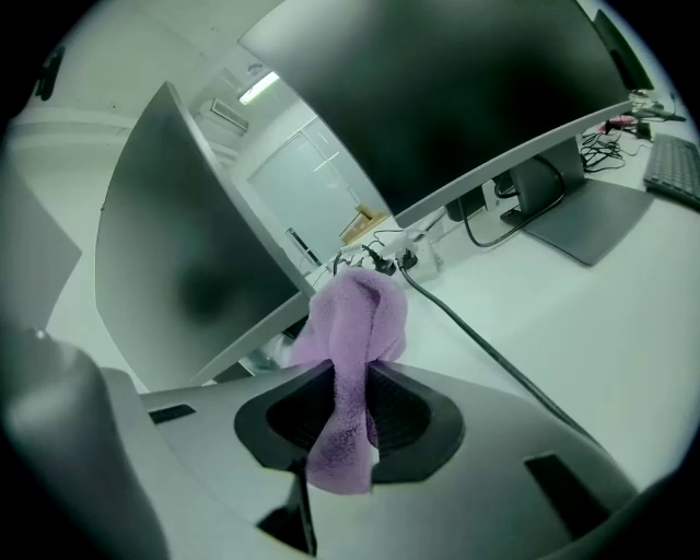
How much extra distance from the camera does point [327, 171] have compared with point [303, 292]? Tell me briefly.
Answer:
Something like 216.1 centimeters.
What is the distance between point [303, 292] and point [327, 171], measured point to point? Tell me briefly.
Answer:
Estimated: 273.8 centimeters.
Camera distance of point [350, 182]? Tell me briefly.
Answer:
About 235.0 centimeters from the camera.
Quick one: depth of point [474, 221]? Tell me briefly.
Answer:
Roughly 27.3 centimeters.
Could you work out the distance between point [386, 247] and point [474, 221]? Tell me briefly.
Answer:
Roughly 22.2 centimeters.
